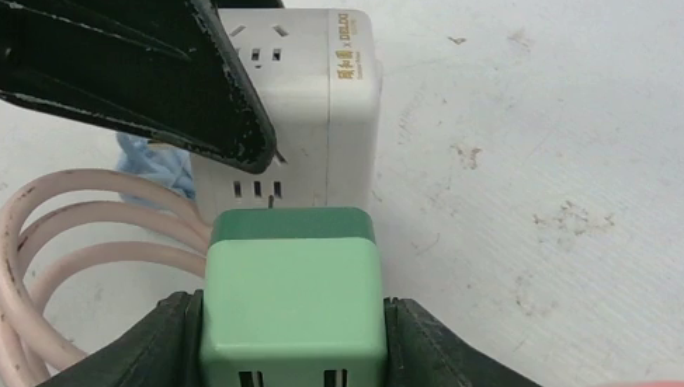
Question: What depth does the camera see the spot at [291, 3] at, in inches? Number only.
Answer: 18.3

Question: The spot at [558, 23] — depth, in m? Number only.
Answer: 0.401

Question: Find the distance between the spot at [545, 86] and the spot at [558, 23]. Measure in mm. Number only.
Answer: 55

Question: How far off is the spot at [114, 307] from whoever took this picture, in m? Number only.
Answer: 0.334

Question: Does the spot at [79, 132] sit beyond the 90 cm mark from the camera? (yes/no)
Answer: No

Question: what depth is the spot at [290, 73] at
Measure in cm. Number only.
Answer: 17.8

